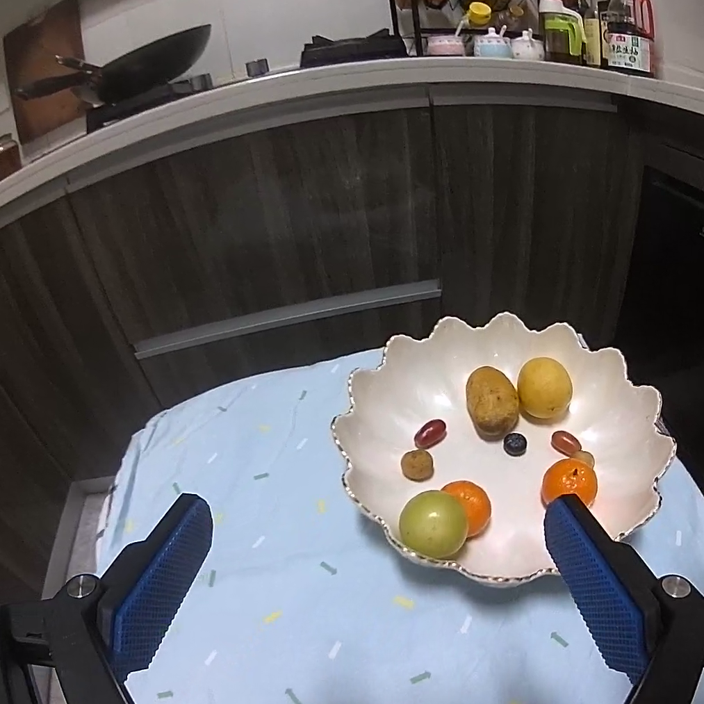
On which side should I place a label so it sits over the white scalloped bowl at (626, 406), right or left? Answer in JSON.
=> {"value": "right"}
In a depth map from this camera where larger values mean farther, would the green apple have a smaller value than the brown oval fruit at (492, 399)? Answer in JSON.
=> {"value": "yes"}
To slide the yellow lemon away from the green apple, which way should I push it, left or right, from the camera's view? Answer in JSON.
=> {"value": "right"}
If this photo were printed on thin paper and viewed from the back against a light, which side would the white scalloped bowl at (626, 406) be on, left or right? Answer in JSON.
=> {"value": "left"}
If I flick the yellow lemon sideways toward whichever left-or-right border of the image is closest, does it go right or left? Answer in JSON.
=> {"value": "right"}
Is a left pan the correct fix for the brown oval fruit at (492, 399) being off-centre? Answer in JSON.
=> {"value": "no"}
